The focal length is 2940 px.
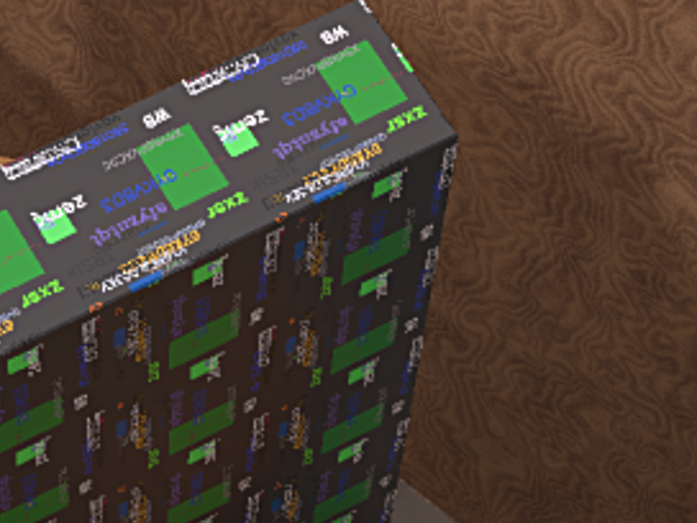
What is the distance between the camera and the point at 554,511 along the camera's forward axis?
1613mm

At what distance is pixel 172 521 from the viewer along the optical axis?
106.1cm

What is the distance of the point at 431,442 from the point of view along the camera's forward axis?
1.658 meters

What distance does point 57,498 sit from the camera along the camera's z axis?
989mm

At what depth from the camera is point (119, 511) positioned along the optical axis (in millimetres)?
1027

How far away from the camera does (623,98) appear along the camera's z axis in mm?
1276

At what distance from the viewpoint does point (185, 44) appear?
1519 mm

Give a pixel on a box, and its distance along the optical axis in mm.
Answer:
[155, 355], 939 mm
